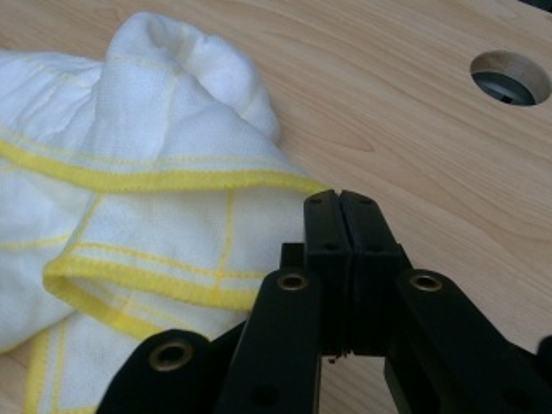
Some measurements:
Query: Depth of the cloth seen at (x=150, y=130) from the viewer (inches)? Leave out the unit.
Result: 4.6
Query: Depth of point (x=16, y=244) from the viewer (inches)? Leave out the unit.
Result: 5.8
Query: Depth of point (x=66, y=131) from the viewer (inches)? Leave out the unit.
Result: 6.2
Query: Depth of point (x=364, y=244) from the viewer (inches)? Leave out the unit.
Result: 3.1
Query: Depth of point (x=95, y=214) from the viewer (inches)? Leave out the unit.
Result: 4.1
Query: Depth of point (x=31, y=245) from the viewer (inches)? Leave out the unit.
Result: 5.7
